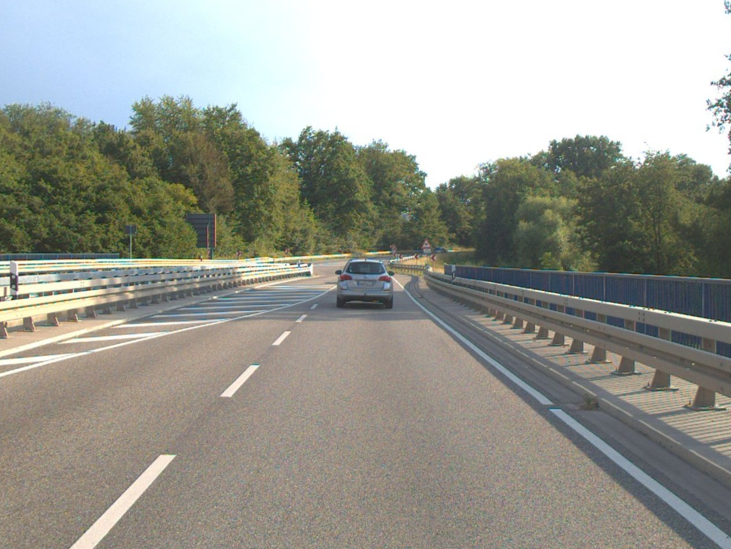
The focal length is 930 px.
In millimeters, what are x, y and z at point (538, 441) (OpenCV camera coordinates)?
(1489, 1361, 8030)

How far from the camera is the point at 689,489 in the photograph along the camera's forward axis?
6313 mm

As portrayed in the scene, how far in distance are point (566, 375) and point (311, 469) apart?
18.8ft

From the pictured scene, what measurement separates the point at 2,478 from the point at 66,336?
35.0ft

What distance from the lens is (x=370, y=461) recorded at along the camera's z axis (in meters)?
7.19

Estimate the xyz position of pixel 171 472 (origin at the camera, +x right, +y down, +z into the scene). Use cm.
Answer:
(-137, 133, 664)

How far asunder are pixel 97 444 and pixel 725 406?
5780mm

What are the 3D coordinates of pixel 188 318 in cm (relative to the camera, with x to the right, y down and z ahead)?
(-440, 104, 2325)

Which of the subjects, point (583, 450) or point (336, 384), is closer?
point (583, 450)

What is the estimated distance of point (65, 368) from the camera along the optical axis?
12.6 metres

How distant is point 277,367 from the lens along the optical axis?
1312 cm

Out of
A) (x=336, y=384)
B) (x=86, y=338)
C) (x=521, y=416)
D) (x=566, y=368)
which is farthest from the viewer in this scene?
(x=86, y=338)

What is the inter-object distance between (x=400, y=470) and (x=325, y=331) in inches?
506

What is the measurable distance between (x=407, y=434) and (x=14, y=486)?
3357 mm

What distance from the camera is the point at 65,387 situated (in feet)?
35.5

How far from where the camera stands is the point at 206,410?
9.36 m

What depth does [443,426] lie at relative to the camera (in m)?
8.60

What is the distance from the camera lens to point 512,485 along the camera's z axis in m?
6.32

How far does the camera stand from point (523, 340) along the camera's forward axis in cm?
1680

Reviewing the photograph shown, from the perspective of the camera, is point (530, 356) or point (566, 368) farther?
point (530, 356)

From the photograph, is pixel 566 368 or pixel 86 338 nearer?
pixel 566 368

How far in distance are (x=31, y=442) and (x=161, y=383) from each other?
364 cm

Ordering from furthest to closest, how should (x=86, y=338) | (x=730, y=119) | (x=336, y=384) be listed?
(x=730, y=119), (x=86, y=338), (x=336, y=384)
